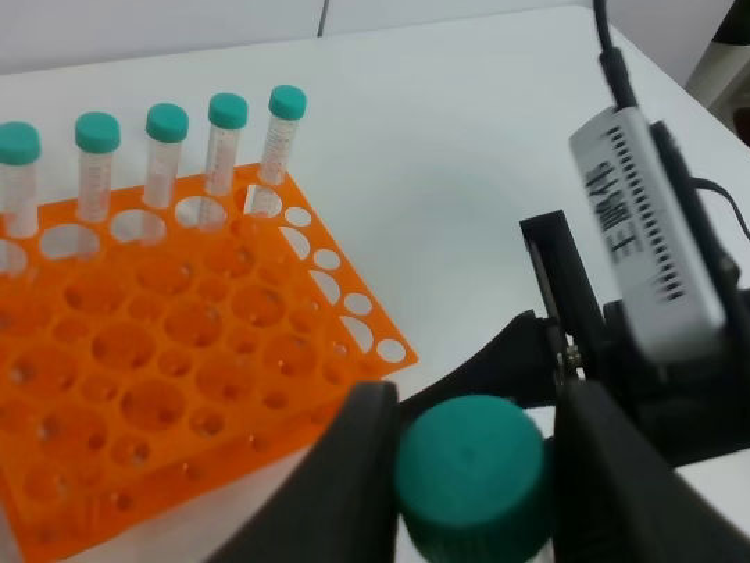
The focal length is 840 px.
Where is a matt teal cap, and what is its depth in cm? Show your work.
Position in the image: (471, 487)
Opposite edges: (395, 478), (550, 478)
Span in pixels = 550 - 395 = 155 px
True span ~ 2.0 cm
Depth = focal length * true span / span in pixels = 840 * 2.0 / 155 = 10.8 cm
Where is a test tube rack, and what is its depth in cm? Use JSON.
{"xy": [140, 370], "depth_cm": 39.4}
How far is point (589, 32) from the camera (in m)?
0.847
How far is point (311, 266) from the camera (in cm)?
47.8
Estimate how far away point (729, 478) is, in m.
0.504
